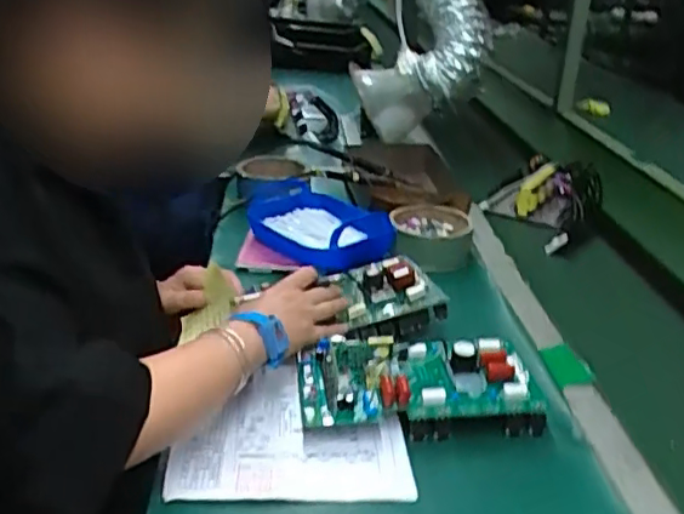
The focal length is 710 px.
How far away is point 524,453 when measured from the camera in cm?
65.7

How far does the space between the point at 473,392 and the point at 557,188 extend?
2.098 ft

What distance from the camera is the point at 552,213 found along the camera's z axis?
1.206m

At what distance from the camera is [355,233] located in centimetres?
95.3

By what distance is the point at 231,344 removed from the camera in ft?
2.070

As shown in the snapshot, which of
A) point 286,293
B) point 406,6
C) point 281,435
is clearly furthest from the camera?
point 406,6

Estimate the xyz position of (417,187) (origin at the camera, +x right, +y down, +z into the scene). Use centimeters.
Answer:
(12.0, -11.1, 113.2)

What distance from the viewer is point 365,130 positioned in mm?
1577

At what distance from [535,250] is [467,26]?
0.515 meters

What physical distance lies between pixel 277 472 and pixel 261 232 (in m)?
0.455

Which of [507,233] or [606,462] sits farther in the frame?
[507,233]

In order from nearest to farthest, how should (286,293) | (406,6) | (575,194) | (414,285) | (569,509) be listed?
(569,509)
(286,293)
(414,285)
(575,194)
(406,6)

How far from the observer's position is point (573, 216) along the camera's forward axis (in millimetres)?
1179

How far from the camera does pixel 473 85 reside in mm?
1404

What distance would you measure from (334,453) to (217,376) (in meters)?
0.132

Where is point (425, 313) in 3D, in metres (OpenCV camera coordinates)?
(0.094, 0.064, 0.804)

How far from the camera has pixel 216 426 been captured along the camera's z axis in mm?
677

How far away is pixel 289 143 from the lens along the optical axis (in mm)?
1349

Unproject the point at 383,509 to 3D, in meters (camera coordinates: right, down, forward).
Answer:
(0.034, 0.208, 0.585)

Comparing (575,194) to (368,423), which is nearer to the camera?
(368,423)

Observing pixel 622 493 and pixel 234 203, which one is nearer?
pixel 622 493

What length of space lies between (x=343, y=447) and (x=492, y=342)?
0.198 meters

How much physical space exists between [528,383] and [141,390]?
37.3 cm
